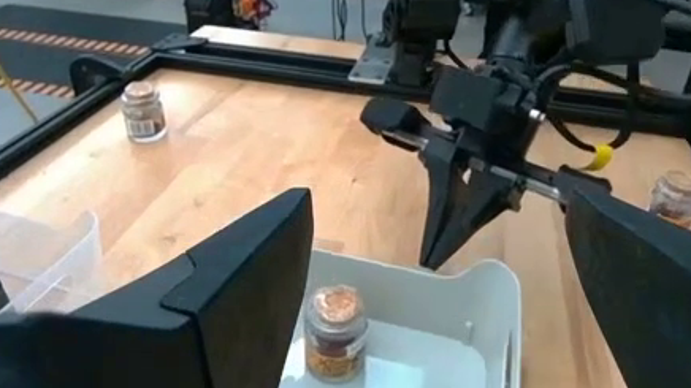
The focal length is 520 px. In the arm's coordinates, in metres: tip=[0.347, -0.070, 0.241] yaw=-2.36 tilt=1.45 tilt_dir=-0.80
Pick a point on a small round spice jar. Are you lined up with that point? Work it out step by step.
Small round spice jar: pixel (335, 306)
Where the gripper would land, going straight down: below the picture
Offset right in the picture ~ -0.027 m
Offset up in the picture ~ 0.148 m
Picture right, in the arm's axes = (cos(yaw), sin(yaw)) = (cos(-2.36), sin(-2.36)) = (-0.710, -0.704)
Picture up, in the arm's axes = (-sin(yaw), cos(yaw)) = (0.704, -0.710)
Move = offset right * picture right + offset up * picture up = -0.027 * (-0.710, -0.704) + 0.148 * (0.704, -0.710) = (0.123, -0.086) m
Goal = tip + move = (0.347, -0.070) + (0.123, -0.086) = (0.470, -0.156) m
Length of the move = sqrt(0.123**2 + (-0.086)**2) = 0.150 m
Lined up (within 0.02 m)? 0.150 >= 0.02, so no
